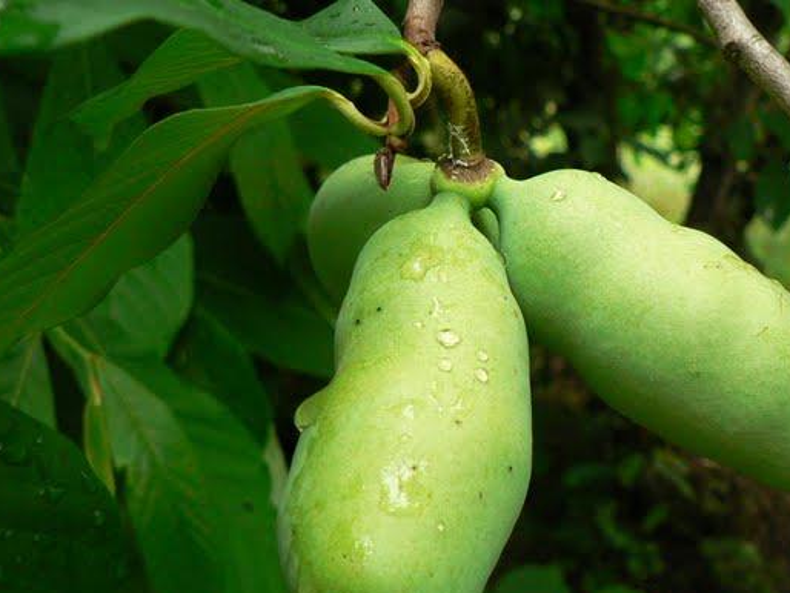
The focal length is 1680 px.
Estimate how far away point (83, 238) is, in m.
0.385
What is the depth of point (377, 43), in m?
0.383
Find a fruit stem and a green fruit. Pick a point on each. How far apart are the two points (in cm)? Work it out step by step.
Fruit stem: at (457, 112), depth ≈ 41.5 cm
Green fruit: at (412, 443), depth ≈ 35.2 cm
Difference in the image plane ≈ 7.9 cm
Depth difference = 41.5 - 35.2 = 6.3 cm
Straight-line distance = sqrt(difference in the image plane^2 + depth difference^2) = sqrt(7.9^2 + 6.3^2) = 10.1 cm
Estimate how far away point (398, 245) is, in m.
0.393
